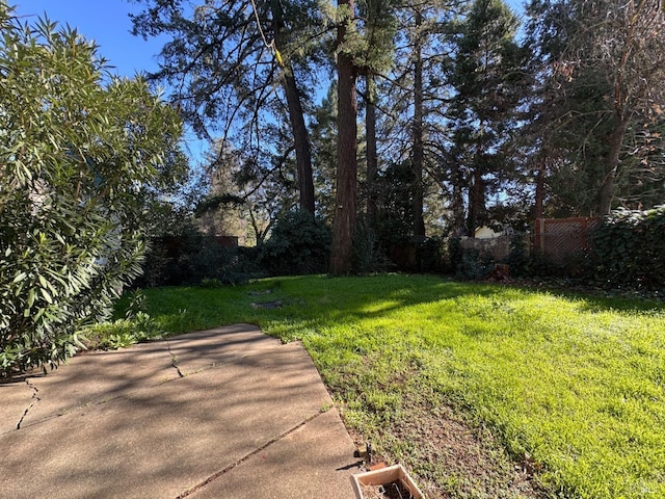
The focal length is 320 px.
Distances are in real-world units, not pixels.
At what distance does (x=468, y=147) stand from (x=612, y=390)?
1083 centimetres

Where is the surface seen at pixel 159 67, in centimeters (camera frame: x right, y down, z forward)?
(-546, -576, 998)

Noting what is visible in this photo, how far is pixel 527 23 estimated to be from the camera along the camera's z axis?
9.77 m

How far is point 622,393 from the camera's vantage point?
6.75ft

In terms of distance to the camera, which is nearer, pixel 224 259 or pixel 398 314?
pixel 398 314

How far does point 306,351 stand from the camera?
2951 mm

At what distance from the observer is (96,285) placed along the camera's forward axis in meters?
2.71

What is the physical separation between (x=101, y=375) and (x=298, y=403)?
1.65 meters

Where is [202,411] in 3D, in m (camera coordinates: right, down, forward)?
(-0.82, 1.01, 1.98)

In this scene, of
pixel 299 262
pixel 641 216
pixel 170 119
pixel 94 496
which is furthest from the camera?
pixel 299 262

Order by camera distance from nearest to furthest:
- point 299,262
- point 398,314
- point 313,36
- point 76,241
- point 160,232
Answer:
point 76,241 → point 398,314 → point 160,232 → point 313,36 → point 299,262

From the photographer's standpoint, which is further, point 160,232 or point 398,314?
point 160,232

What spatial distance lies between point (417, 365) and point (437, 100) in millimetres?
11709

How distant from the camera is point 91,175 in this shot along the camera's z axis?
8.30 ft

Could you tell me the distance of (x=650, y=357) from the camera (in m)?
2.52

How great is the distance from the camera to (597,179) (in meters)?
9.04

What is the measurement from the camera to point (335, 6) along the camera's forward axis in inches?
286

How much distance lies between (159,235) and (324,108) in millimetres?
10551

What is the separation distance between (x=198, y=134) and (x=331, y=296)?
926 centimetres

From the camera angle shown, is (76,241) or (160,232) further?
(160,232)

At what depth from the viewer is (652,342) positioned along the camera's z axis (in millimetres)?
2773

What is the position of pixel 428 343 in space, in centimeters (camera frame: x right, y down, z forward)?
(89, 87, 294)

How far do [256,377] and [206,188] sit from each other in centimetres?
950
